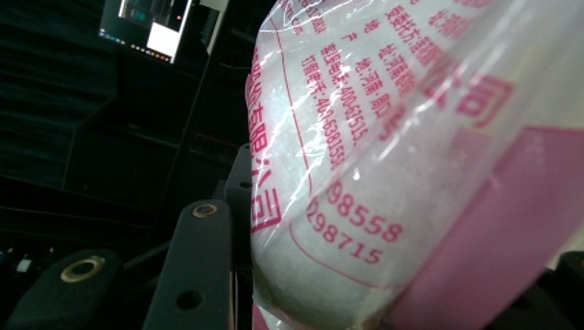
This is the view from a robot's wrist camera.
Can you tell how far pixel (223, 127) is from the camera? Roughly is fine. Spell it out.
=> One hundred ninety-one centimetres.
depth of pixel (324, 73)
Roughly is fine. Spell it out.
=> Seven centimetres.
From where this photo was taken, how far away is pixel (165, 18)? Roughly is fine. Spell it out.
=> One hundred fifty centimetres.
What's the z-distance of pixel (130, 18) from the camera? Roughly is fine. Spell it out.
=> One hundred forty-nine centimetres.
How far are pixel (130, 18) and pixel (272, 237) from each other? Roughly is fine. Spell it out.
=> One hundred eighty-one centimetres.
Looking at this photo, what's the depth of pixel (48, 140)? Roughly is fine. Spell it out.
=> One hundred ninety-seven centimetres.
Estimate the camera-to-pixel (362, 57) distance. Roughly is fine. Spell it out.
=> Six centimetres.
